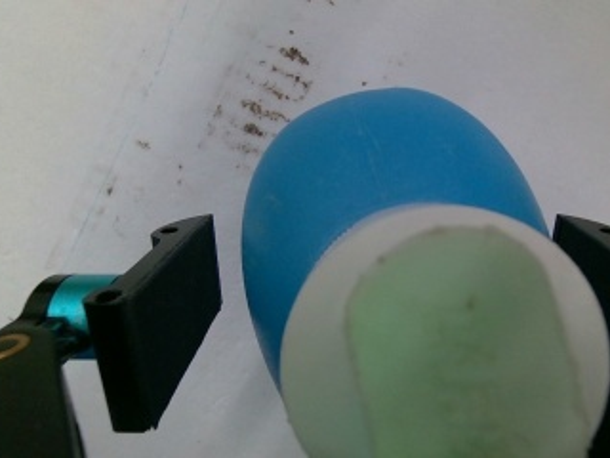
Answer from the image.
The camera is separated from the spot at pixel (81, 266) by 0.24 metres.
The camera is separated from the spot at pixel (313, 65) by 0.22 metres.
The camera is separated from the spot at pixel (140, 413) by 0.08 metres.
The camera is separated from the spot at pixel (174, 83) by 0.23 metres.
